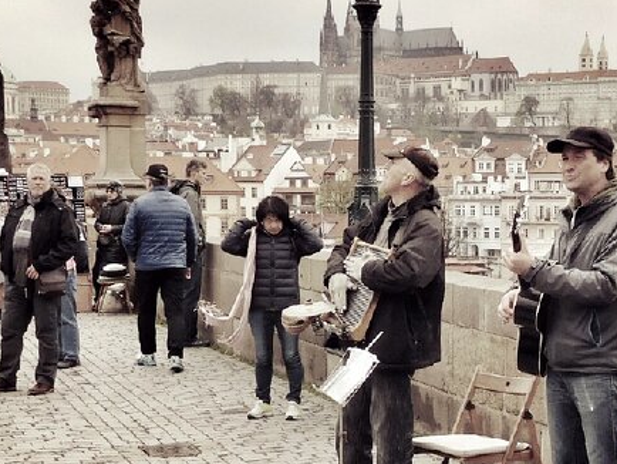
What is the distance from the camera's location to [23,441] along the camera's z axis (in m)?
9.64

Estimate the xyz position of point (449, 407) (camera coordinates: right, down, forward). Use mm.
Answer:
(1053, 1313, 9315)

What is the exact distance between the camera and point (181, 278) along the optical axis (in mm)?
13285

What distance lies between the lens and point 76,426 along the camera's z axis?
10289 mm

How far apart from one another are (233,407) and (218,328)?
13.2 ft

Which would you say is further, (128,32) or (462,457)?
(128,32)

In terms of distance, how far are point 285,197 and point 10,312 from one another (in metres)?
2.77

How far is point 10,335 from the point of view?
39.5 ft

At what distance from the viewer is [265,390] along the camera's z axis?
35.4ft

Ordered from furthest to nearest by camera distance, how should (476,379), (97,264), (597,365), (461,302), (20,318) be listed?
(97,264), (20,318), (461,302), (476,379), (597,365)

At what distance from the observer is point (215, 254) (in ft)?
52.5

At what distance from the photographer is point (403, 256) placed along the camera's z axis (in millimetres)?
6053

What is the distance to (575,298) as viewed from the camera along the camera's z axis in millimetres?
5364

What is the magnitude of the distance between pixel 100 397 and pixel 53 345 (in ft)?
2.87

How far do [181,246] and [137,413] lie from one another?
8.78 feet

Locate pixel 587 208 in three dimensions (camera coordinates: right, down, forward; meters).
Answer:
(1.26, -0.11, 5.61)

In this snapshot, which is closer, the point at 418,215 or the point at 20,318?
the point at 418,215

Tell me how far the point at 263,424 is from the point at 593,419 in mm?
5077

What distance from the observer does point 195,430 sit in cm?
1008

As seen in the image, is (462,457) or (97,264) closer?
(462,457)

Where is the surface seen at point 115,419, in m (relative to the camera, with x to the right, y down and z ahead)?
(-1.58, 1.55, 10.60)

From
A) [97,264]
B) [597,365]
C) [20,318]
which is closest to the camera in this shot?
[597,365]

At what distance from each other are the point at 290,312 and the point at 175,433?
12.0ft
